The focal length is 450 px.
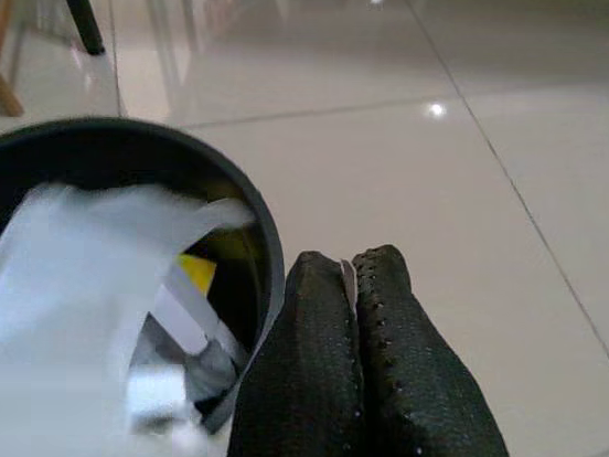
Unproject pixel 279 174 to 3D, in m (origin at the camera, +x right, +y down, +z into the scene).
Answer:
(-0.035, -0.076, 0.636)

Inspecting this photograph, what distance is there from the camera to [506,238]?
61.5 cm

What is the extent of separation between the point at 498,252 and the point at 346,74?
0.386 metres

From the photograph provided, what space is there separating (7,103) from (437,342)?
73.5 cm

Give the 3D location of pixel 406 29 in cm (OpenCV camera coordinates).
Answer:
(18.9, -36.8, 82.1)

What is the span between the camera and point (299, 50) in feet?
2.560

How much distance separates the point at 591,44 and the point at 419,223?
0.563 meters

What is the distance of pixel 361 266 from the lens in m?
0.085

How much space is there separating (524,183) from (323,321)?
697 millimetres

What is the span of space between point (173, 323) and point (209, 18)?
0.650 meters

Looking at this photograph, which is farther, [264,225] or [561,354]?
[561,354]

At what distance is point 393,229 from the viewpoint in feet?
1.983

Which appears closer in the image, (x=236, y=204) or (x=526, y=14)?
(x=236, y=204)

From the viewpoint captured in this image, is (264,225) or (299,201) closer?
(264,225)

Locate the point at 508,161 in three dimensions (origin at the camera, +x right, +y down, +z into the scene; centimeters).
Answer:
(32.0, -10.5, 69.2)

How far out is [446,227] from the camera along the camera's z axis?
24.19 inches

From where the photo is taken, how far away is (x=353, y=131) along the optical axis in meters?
0.696

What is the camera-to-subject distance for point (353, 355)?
0.206 ft

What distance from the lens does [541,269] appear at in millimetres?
593

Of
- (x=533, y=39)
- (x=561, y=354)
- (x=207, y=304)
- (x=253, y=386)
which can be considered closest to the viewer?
(x=253, y=386)

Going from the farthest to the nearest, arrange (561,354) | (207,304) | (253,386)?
1. (561,354)
2. (207,304)
3. (253,386)

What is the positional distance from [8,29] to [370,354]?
0.899 meters

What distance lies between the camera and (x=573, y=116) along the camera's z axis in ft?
2.482
